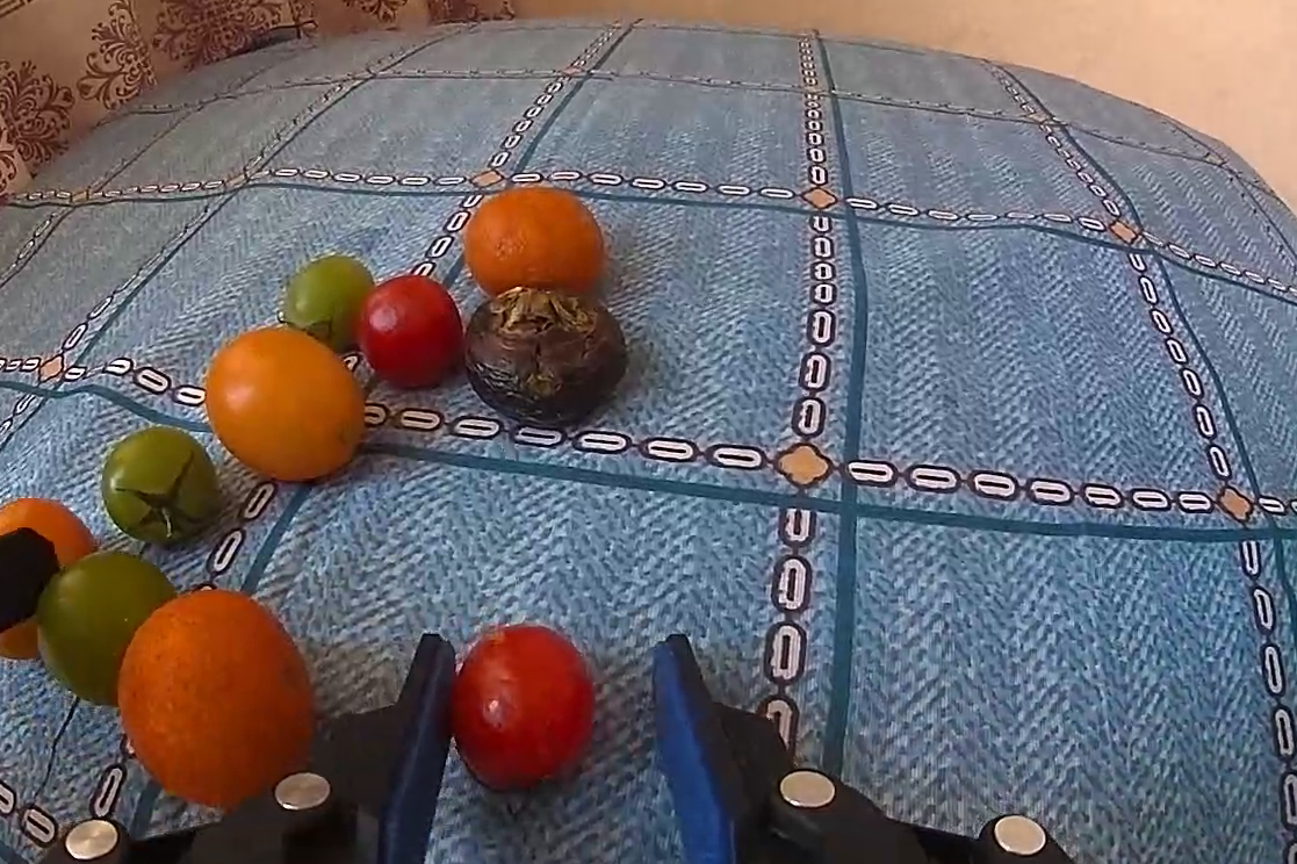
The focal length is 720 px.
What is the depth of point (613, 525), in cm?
15.3
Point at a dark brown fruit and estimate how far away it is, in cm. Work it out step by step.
Position in the image: (546, 354)
Edge pixels: (465, 346), (624, 368)
Size in the image = √((624 - 465)² + (368 - 346)²) = 161 px
Real size ≈ 3.9 cm
Depth = focal length × real size / size in the image = 720 × 3.9 / 161 = 17.4 cm
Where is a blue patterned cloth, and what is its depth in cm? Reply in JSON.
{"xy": [946, 448], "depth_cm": 15.3}
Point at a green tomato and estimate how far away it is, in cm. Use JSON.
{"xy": [94, 606], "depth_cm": 12.4}
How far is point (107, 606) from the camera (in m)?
0.126
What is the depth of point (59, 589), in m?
0.124
